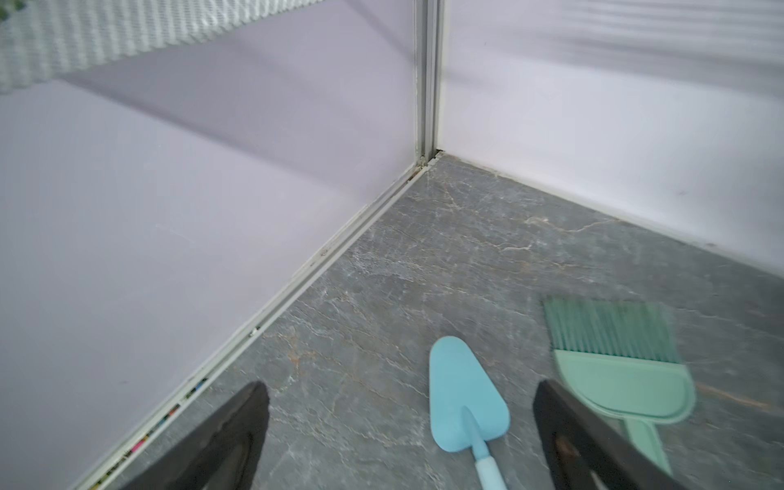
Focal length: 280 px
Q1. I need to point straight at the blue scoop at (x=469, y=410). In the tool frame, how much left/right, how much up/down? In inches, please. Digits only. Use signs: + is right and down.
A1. 2.7, 6.3

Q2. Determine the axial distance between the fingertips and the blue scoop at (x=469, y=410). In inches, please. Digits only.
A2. 4.0

